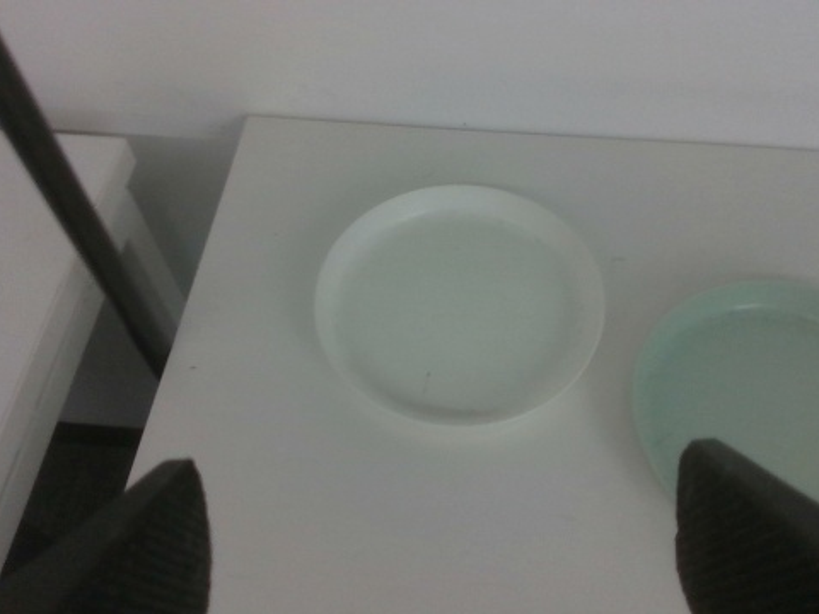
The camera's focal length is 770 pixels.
Side to side, the width of the white bowl at pixel (x=459, y=306) is about 19.3 cm.
A straight line from the dark slanted rod at pixel (x=50, y=171) to the white bowl at pixel (x=459, y=306) would be 26.4 cm long.
From the viewpoint of this photo, the green bowl at pixel (x=802, y=406) is 48.6 cm away.
